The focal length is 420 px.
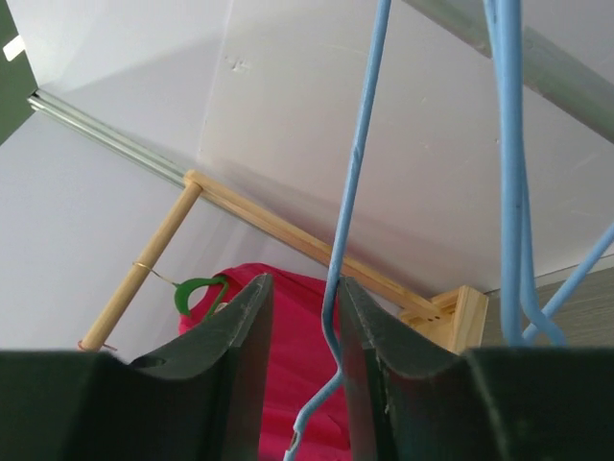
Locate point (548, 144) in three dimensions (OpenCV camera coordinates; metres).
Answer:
(0.272, -0.097, 0.462)

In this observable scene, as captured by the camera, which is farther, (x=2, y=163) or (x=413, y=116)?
(x=2, y=163)

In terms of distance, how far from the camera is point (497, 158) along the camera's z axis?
20.11 inches

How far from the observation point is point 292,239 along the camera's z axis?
78.0 cm

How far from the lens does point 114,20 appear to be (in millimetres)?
584

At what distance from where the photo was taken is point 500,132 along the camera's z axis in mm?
477

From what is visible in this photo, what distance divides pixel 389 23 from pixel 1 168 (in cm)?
74.3

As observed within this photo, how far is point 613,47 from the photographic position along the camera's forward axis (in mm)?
355

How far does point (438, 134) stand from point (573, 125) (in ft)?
0.474

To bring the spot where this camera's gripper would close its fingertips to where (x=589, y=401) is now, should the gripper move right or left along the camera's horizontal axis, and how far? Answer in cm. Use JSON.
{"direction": "right", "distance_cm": 2.3}

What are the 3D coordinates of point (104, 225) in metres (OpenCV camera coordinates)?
(-0.385, -0.010, 0.790)

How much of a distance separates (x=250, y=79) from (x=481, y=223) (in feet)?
1.293

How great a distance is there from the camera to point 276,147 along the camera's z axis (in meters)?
0.672

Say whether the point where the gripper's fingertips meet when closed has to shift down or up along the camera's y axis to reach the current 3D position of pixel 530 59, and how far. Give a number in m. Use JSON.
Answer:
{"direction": "up", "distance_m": 0.102}

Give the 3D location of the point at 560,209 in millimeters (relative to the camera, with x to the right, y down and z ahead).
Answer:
(330, -27, 532)

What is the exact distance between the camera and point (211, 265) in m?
0.829

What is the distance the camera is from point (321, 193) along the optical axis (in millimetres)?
728

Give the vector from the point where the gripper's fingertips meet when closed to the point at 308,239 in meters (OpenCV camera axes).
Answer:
(0.004, -0.003, 0.621)

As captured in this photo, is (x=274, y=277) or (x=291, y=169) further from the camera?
(x=274, y=277)

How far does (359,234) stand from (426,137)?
29.3 centimetres

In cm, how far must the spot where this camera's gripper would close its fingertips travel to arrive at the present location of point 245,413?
6.9

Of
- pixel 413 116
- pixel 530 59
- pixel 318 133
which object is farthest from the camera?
pixel 318 133

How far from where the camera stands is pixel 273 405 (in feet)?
1.755

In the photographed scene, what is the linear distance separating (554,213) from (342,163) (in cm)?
30.1

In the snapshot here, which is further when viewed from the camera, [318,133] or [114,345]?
[114,345]

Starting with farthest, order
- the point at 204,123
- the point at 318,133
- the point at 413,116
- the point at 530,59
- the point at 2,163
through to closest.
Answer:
1. the point at 2,163
2. the point at 204,123
3. the point at 318,133
4. the point at 413,116
5. the point at 530,59

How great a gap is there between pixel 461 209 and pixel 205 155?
464 millimetres
